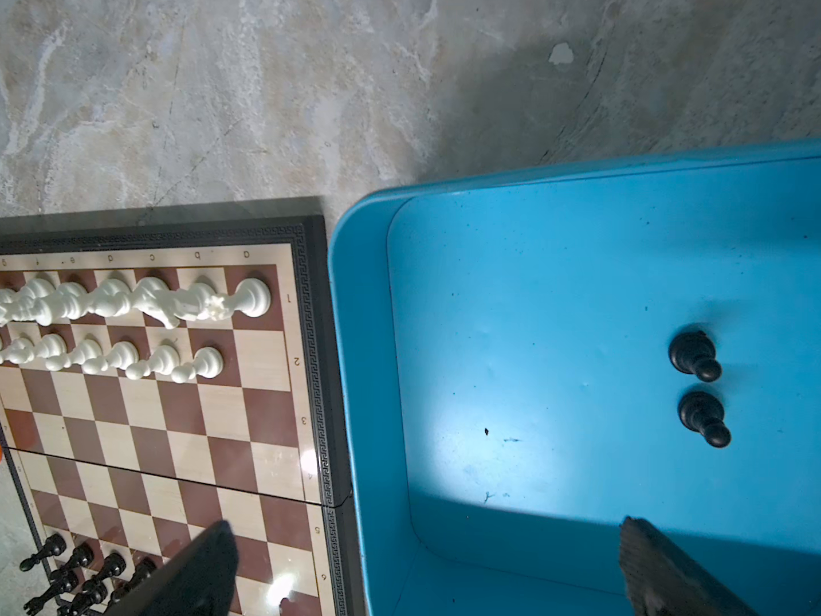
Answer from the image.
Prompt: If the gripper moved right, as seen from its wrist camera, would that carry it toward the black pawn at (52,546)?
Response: no

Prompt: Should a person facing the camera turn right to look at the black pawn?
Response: yes

